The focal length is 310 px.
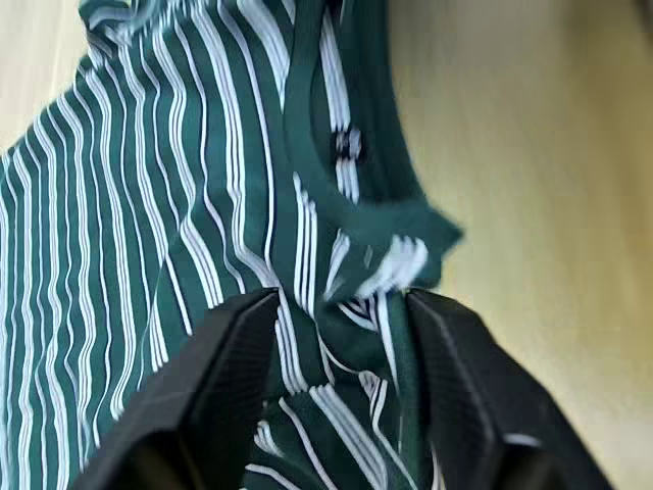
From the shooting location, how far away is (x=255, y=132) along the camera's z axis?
156mm

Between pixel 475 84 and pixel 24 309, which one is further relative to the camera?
pixel 24 309

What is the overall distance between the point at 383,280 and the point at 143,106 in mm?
194

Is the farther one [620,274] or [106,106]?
[106,106]

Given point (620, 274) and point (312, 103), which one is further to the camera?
point (312, 103)

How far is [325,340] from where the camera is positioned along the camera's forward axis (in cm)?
12.2

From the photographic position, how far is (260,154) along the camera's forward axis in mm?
153

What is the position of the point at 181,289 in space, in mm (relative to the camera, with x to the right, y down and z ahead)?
(-78, 13, 159)

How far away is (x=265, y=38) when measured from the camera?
0.162 m

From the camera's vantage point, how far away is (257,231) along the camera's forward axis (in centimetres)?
14.6

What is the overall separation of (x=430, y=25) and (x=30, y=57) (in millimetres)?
402

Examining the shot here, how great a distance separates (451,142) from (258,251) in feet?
0.333

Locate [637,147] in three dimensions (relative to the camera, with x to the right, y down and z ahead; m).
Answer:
(0.117, -0.045, 0.117)

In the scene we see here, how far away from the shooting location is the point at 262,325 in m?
0.083

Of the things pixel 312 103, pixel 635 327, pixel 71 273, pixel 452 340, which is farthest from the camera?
pixel 71 273

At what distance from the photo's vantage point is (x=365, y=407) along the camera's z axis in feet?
0.376

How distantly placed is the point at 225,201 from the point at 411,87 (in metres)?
0.108

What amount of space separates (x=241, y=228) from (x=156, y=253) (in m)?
0.065

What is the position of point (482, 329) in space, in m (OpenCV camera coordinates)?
(0.033, 0.014, 0.068)

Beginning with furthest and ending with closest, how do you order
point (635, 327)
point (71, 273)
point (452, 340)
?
point (71, 273), point (635, 327), point (452, 340)

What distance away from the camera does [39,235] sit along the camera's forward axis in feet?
0.785

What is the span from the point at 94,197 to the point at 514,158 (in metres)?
0.250

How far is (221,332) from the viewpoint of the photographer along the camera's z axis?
0.069m
